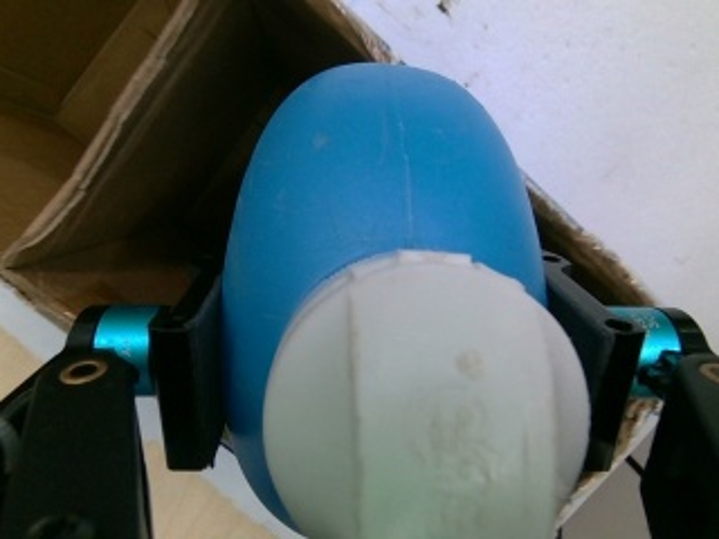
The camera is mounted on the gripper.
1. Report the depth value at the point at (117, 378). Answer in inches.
Roughly 2.7 in.
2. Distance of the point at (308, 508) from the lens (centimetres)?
Looks like 6.1 cm.
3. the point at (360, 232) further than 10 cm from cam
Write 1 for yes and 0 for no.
0
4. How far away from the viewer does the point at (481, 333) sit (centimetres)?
6.2 cm or so.
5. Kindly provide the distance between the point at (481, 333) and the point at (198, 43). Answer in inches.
4.1 in
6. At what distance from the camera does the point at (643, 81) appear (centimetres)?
27.8 cm from the camera.
